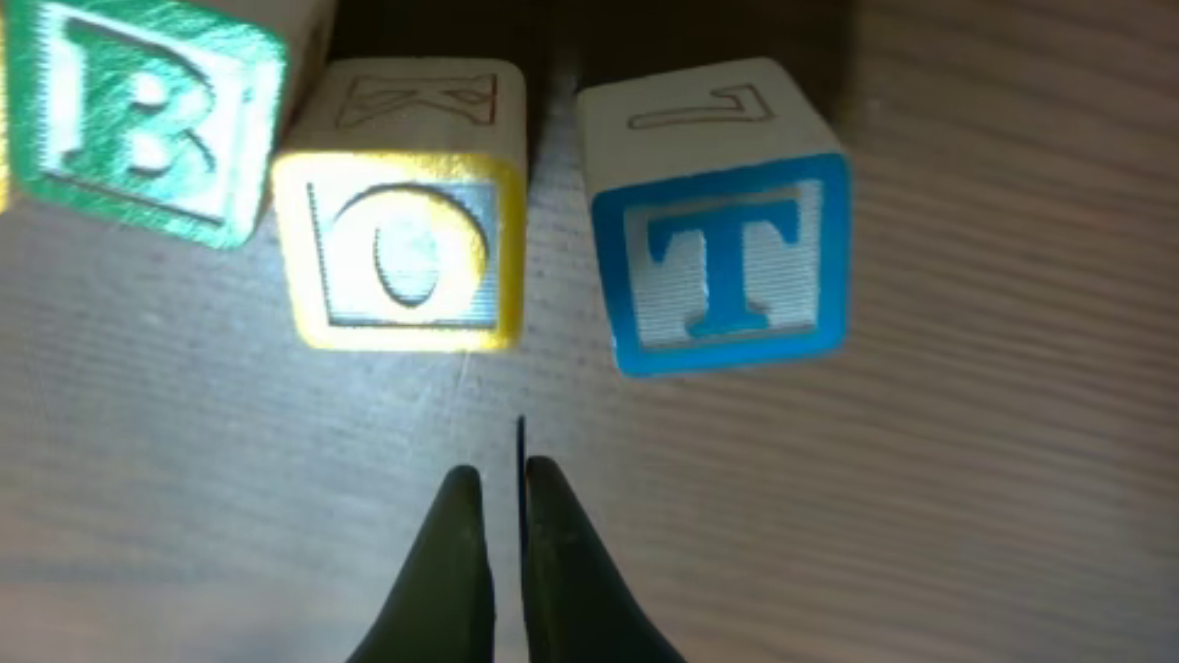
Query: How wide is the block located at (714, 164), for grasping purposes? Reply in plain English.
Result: The true width of the block located at (714, 164) is 3.0 cm.
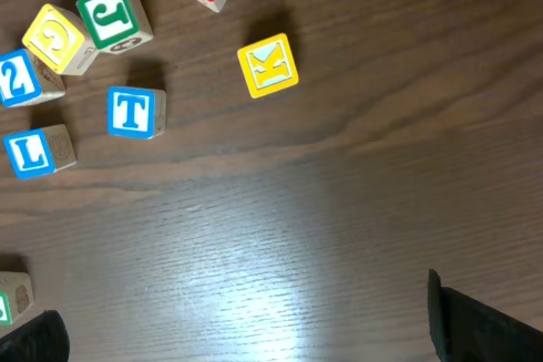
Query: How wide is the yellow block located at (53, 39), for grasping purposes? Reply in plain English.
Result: The true width of the yellow block located at (53, 39) is 3.1 cm.
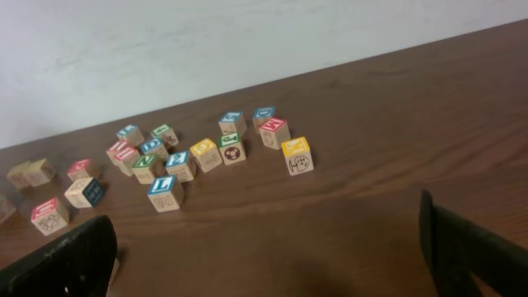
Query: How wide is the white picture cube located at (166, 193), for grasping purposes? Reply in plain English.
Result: The true width of the white picture cube located at (166, 193) is 4.1 cm.
